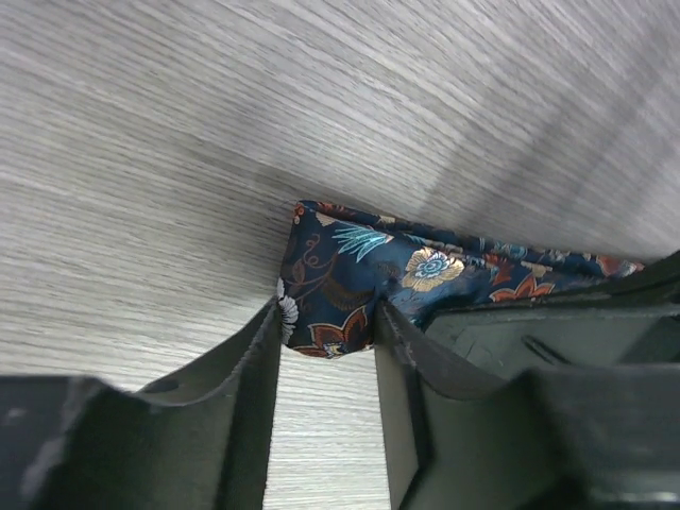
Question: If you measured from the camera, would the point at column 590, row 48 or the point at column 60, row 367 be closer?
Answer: point at column 60, row 367

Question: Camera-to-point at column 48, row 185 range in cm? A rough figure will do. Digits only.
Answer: 12

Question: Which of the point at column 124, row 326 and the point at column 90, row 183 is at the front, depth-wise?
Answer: point at column 90, row 183

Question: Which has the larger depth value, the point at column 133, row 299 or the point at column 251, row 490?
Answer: point at column 133, row 299

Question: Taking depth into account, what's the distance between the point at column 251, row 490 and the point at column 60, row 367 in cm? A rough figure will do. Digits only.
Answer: 9

